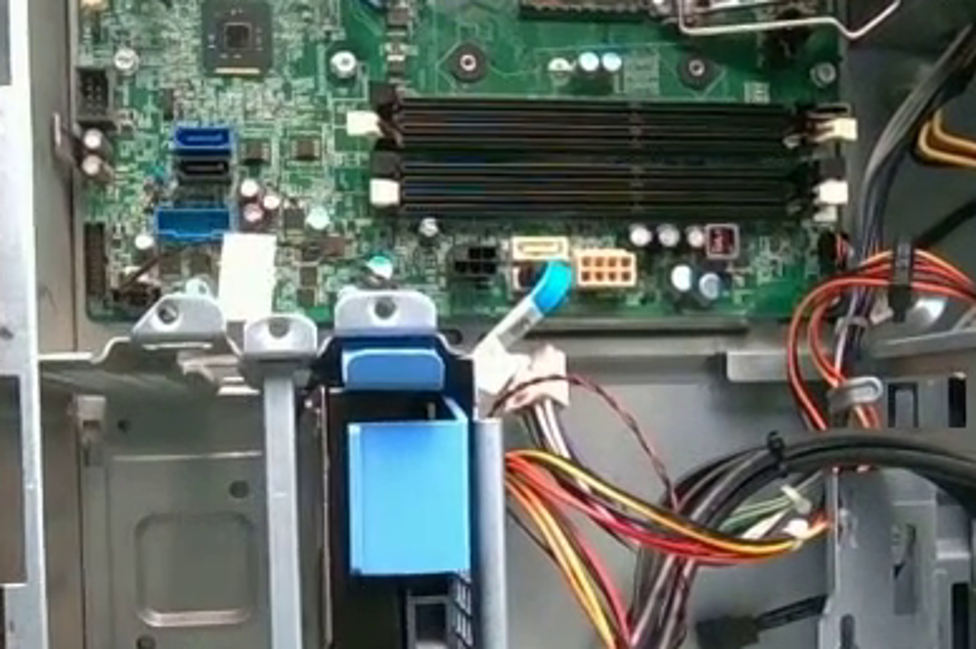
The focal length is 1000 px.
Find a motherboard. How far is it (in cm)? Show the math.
Position in the image: (381, 51)
Edge pixels: (76, 74), (838, 74)
Size in pixels = 838 - 76 = 762 px
Actual size ≈ 24.0 cm
Depth = focal length · actual size / size in pixels = 1000 · 24.0 / 762 = 31.5 cm
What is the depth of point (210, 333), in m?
0.16
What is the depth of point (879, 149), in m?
0.32
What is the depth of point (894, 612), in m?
0.28
